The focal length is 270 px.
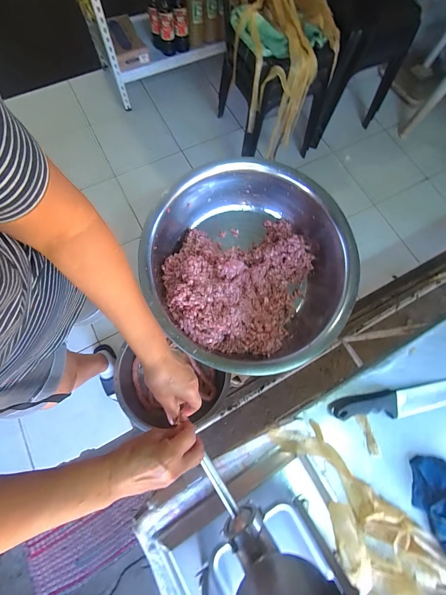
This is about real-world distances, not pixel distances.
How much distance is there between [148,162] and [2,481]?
1.48 meters

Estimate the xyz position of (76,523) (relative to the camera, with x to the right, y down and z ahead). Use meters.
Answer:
(-0.595, 0.912, 1.138)

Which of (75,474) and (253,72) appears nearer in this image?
(75,474)

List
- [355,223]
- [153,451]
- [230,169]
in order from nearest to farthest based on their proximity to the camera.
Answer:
1. [153,451]
2. [230,169]
3. [355,223]

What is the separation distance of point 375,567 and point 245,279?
0.64 metres

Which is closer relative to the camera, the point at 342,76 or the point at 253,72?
the point at 253,72

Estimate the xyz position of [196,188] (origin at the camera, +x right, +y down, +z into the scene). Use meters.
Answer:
(-0.081, -0.339, 0.806)

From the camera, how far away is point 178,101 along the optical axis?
1466 millimetres

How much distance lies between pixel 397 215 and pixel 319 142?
23.11 inches

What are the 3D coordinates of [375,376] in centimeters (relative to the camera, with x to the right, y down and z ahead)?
(33.1, 16.9, 59.4)

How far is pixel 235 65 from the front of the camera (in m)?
1.04

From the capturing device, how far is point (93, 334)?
1191mm

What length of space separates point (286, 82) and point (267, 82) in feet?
0.25

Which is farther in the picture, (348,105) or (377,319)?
(348,105)

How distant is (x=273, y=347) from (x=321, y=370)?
696mm

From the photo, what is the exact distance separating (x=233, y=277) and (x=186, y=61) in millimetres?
1418

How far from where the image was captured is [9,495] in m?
0.31

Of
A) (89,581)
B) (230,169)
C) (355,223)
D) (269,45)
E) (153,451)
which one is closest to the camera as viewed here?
(153,451)

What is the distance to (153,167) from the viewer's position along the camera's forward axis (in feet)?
4.74

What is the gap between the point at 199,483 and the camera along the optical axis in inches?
20.37

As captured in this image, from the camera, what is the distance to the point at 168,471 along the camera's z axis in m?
0.36

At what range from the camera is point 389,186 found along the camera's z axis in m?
1.47

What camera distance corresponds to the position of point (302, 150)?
57.23 inches
